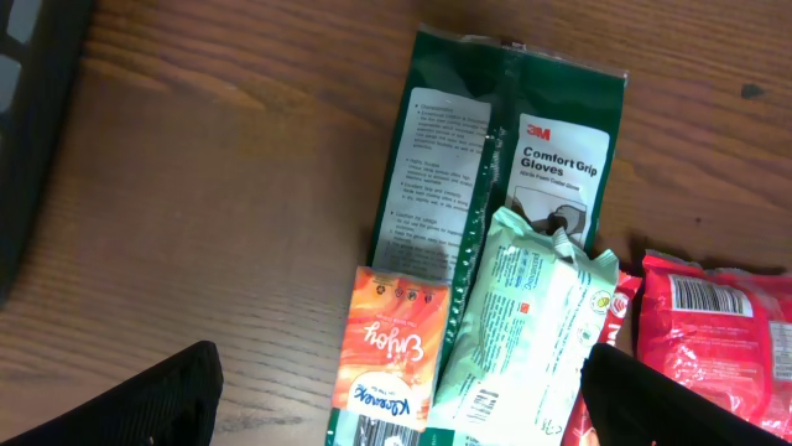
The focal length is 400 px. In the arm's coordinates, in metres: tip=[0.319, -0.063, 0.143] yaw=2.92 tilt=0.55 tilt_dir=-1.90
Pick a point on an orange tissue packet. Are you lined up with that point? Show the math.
Orange tissue packet: at (397, 320)
Going straight down, the gripper lands at: (381, 309)
Gap right in the image ≈ 0.008 m
Gap up in the image ≈ -0.005 m
Image right, in the arm's axes = (cos(yaw), sin(yaw)) = (cos(2.92), sin(2.92)) = (-0.976, 0.220)
Image up, in the arm's axes = (-sin(yaw), cos(yaw)) = (-0.220, -0.976)
Move = gap right · image right + gap up · image up = 0.008 · (-0.976, 0.220) + (-0.005) · (-0.220, -0.976) = (-0.007, 0.007) m
Goal = tip + move = (0.319, -0.063) + (-0.007, 0.007) = (0.312, -0.056) m
Distance to move = √((-0.007)² + 0.007²) = 0.010 m
Lined up (within 0.02 m)? 0.010 < 0.02, so yes
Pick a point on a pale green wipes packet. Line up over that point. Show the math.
Pale green wipes packet: at (542, 290)
Going straight down, the gripper lands at: (381, 309)
Gap right in the image ≈ 0.086 m
Gap up in the image ≈ 0.009 m
Image right, in the arm's axes = (cos(yaw), sin(yaw)) = (cos(2.92), sin(2.92)) = (-0.976, 0.220)
Image up, in the arm's axes = (-sin(yaw), cos(yaw)) = (-0.220, -0.976)
Move = gap right · image right + gap up · image up = 0.086 · (-0.976, 0.220) + 0.009 · (-0.220, -0.976) = (-0.086, 0.010) m
Goal = tip + move = (0.319, -0.063) + (-0.086, 0.010) = (0.233, -0.053) m
Distance to move = √((-0.086)² + 0.010²) = 0.087 m
Lined up to begin with (within 0.02 m)? 0.087 ≥ 0.02, so no
